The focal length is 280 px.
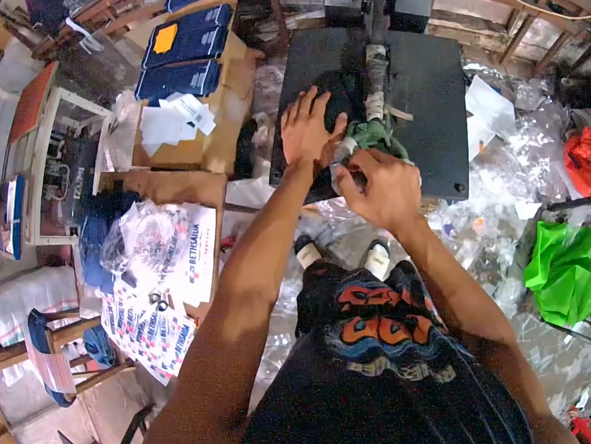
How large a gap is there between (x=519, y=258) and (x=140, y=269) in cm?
173.1

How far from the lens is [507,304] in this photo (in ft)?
3.825

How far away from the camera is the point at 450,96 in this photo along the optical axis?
0.489 meters

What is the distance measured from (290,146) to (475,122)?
127.1 centimetres

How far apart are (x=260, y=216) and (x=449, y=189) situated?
1.197ft

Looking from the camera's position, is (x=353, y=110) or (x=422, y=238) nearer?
(x=422, y=238)

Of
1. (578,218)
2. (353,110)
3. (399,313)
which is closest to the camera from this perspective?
(399,313)

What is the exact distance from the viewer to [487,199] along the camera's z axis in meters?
1.234

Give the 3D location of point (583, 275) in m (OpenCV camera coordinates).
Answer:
(1.495, 0.284, 0.880)

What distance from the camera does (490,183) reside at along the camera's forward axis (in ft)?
3.967

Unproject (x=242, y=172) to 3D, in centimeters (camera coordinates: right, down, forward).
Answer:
(-26.7, -23.9, 137.0)

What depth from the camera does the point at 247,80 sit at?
137.4 cm

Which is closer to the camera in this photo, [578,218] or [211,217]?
[211,217]

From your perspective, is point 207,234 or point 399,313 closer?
point 399,313

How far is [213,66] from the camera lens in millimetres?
870

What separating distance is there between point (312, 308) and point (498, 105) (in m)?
1.548

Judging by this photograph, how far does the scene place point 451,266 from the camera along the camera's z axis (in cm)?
34.1

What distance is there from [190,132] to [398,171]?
83.4cm

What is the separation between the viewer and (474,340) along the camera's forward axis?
297 mm

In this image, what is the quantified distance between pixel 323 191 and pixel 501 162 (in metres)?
1.196

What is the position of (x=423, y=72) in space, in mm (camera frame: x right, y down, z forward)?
(269, -334, 513)

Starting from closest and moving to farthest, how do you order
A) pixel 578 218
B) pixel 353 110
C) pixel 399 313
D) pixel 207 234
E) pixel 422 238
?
pixel 422 238, pixel 399 313, pixel 353 110, pixel 207 234, pixel 578 218

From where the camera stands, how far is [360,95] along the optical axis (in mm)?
483
